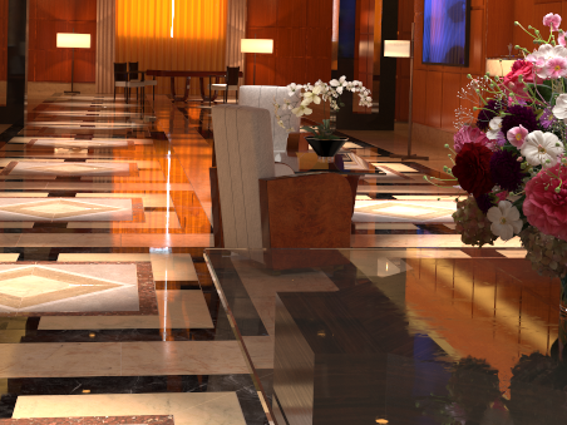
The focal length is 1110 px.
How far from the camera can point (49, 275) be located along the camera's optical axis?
248 inches

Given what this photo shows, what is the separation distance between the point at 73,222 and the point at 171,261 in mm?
1585

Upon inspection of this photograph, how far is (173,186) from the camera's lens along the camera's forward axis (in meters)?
10.3

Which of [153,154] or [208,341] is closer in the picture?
[208,341]

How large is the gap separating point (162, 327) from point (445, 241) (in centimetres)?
306

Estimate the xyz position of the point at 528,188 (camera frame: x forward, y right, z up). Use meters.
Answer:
(2.19, 0.48, 0.05)

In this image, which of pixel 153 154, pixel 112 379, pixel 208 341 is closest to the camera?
pixel 112 379

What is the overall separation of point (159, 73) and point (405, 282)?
21359 mm

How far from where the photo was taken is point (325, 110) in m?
23.4

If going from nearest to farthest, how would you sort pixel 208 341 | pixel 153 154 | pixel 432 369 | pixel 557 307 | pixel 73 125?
1. pixel 432 369
2. pixel 557 307
3. pixel 208 341
4. pixel 153 154
5. pixel 73 125

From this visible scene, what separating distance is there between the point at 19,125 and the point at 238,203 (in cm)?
1116

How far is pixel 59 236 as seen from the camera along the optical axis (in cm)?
753

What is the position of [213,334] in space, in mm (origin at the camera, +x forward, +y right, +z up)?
(5133, -315, -546)

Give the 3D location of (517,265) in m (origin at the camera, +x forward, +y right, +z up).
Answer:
(2.99, 0.62, -0.14)

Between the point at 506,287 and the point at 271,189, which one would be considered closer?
the point at 506,287

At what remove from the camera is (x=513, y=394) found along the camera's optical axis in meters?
1.88

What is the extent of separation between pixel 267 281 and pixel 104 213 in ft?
19.7

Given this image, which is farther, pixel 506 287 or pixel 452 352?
pixel 506 287

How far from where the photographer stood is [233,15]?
2881 centimetres

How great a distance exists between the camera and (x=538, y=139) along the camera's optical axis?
2166 mm

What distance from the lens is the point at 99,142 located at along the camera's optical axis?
14.6m

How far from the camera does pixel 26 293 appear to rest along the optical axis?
5.83 metres

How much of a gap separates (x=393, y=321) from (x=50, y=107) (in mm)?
20332
